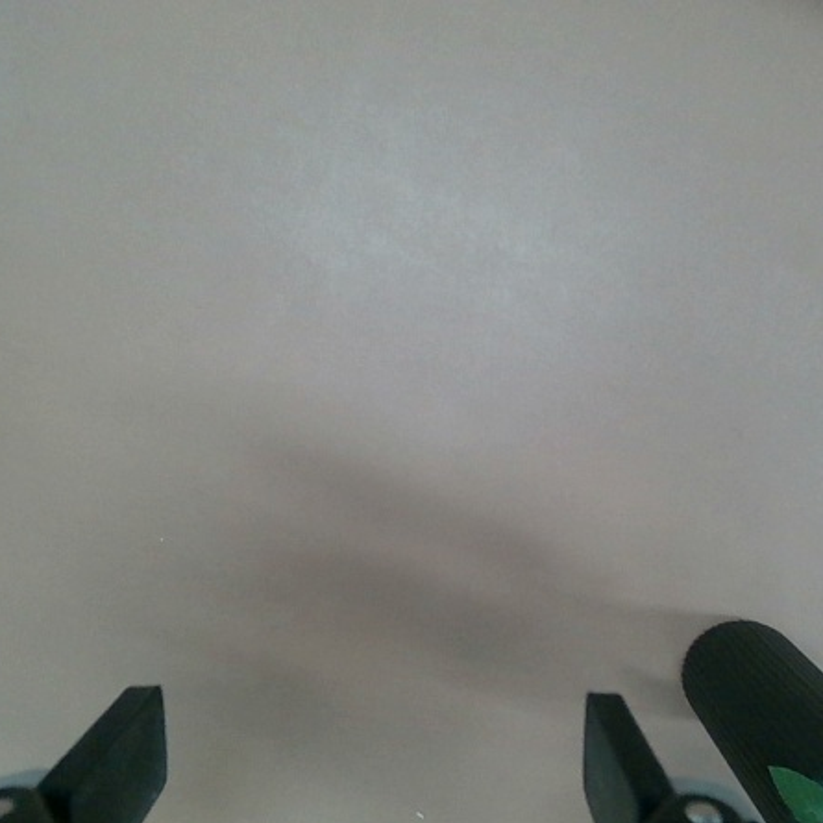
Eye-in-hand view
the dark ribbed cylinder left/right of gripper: Right
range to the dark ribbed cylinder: 46.9 centimetres
